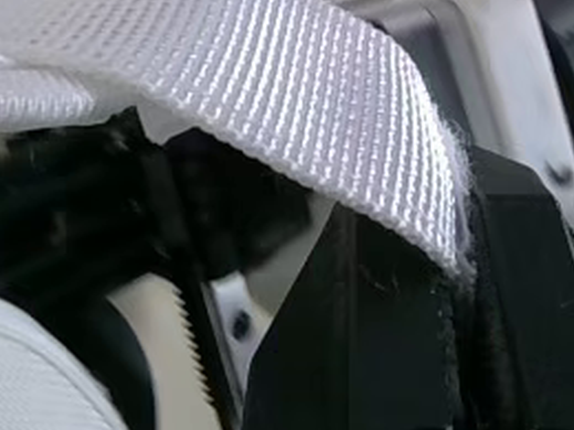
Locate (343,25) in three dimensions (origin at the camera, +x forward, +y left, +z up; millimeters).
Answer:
(83, -5, 18)

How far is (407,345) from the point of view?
0.06m

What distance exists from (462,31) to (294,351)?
92 mm

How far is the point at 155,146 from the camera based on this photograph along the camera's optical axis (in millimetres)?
166

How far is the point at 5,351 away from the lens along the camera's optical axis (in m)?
0.11

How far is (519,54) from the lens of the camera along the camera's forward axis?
0.15 m

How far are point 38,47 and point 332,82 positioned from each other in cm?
2.5

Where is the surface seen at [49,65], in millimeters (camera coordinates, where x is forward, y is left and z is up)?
(73, 20, 13)

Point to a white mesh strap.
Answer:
[217,54]

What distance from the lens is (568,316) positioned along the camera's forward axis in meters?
0.07

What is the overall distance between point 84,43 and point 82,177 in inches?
3.76

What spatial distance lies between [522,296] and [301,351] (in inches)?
0.68

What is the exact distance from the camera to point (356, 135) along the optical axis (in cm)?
7.3

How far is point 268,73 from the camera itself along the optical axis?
74 millimetres

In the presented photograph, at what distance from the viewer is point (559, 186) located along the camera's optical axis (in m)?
0.15
